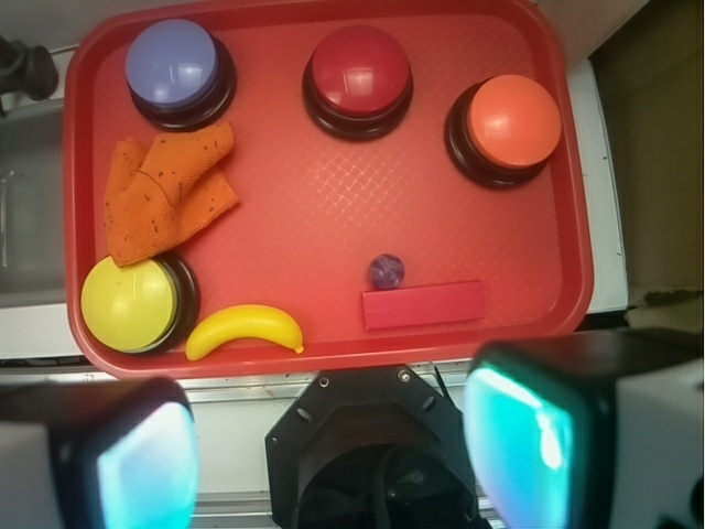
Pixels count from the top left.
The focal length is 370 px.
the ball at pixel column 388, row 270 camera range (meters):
0.268
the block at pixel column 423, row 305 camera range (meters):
0.278
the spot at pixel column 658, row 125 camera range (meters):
0.252
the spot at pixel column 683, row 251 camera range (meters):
0.246
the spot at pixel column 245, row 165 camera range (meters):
0.290
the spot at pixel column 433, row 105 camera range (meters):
0.297
